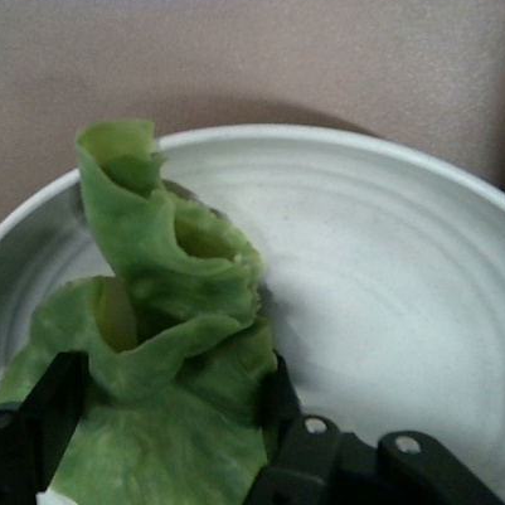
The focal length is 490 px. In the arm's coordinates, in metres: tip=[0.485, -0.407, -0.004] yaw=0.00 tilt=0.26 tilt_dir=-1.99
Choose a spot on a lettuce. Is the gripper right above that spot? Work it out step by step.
Lettuce: at (153, 329)
Where the gripper would land: (169, 392)
Offset right in the picture: about 0.002 m
Offset up in the picture: about 0.040 m
Picture right, in the arm's axes = (cos(yaw), sin(yaw)) = (cos(0.00), sin(0.00)) = (1.000, 0.000)
Picture up, in the arm's axes = (-sin(yaw), cos(yaw)) = (0.000, 1.000)
Move = offset right * picture right + offset up * picture up = 0.002 * (1.000, 0.000) + 0.040 * (0.000, 1.000) = (0.002, 0.040) m
New position = tip + move = (0.485, -0.407) + (0.002, 0.040) = (0.487, -0.367) m
Distance to move = sqrt(0.002^2 + 0.040^2) = 0.040 m
Lined up (within 0.02 m)? 0.040 >= 0.02, so no
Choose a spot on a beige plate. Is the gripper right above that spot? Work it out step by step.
Beige plate: at (423, 266)
Where the gripper would land: (169, 392)
Offset right in the picture: about 0.073 m
Offset up in the picture: about 0.053 m
Picture right, in the arm's axes = (cos(yaw), sin(yaw)) = (cos(0.00), sin(0.00)) = (1.000, 0.000)
Picture up, in the arm's axes = (-sin(yaw), cos(yaw)) = (0.000, 1.000)
Move = offset right * picture right + offset up * picture up = 0.073 * (1.000, 0.000) + 0.053 * (0.000, 1.000) = (0.073, 0.053) m
New position = tip + move = (0.485, -0.407) + (0.073, 0.053) = (0.558, -0.354) m
Distance to move = sqrt(0.073^2 + 0.053^2) = 0.090 m
Lined up (within 0.02 m)? 0.090 >= 0.02, so no
